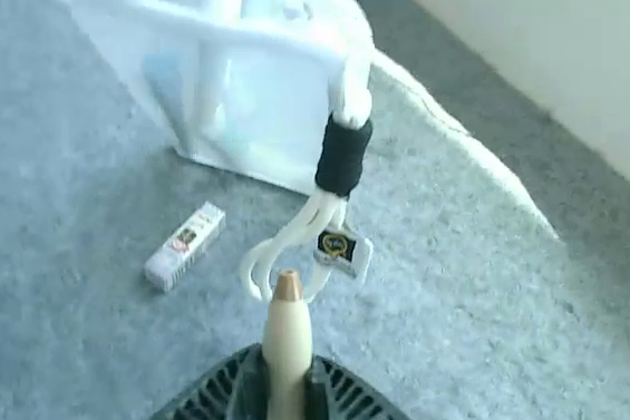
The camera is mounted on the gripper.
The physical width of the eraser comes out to 19 millimeters.
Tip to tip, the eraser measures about 59 millimeters.
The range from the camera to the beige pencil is 121 millimeters.
